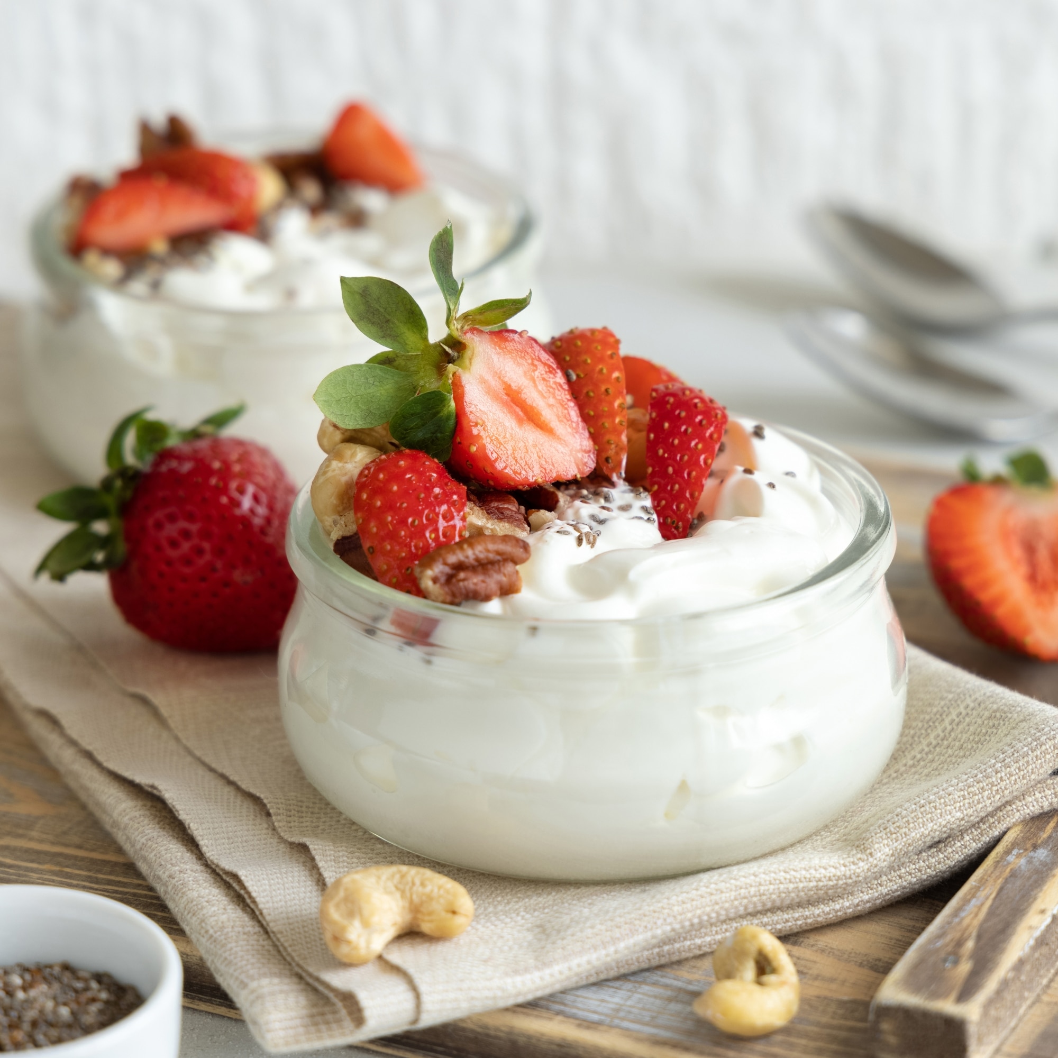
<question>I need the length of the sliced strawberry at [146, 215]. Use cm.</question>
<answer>3.6</answer>
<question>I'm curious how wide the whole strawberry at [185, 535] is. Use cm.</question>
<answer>4.2</answer>
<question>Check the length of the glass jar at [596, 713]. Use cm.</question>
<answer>9.8</answer>
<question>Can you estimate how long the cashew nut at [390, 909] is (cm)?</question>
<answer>2.3</answer>
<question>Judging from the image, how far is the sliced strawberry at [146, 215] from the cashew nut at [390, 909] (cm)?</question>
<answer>24.0</answer>
